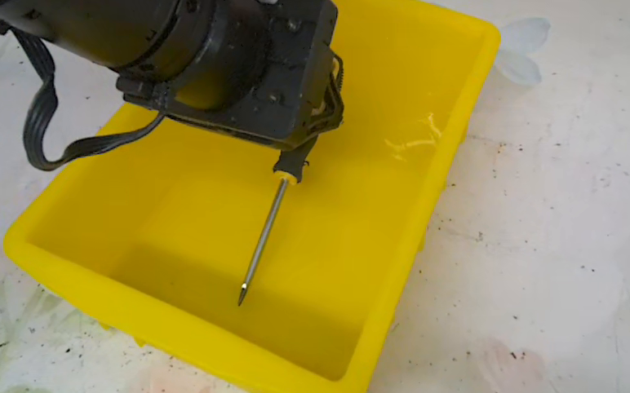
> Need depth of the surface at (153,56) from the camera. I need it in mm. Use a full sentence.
The surface at (153,56) lies at roughly 208 millimetres from the camera.
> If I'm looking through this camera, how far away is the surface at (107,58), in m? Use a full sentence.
The z-distance from the camera to the surface at (107,58) is 0.20 metres.
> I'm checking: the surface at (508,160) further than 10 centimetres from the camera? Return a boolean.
True
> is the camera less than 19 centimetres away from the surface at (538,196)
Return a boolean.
False
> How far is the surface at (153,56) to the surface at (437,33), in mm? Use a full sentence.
The Euclidean distance from the surface at (153,56) to the surface at (437,33) measures 196 millimetres.
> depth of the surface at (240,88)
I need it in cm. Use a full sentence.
In camera coordinates, the surface at (240,88) has a depth of 24 centimetres.
